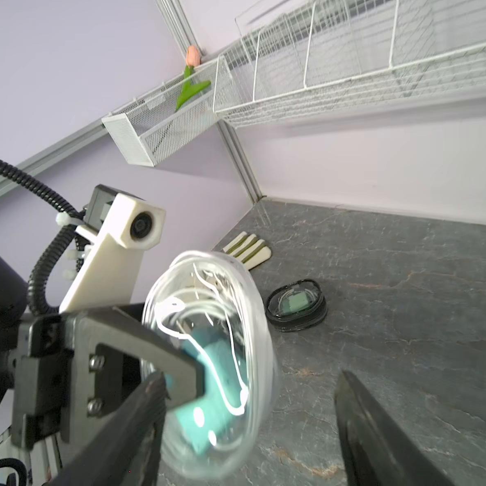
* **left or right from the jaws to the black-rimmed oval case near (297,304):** right
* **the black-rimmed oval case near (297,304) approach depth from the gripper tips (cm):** 30.6
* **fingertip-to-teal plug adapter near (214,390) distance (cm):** 4.6
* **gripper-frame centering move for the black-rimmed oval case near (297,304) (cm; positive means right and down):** (8.2, 22.2)
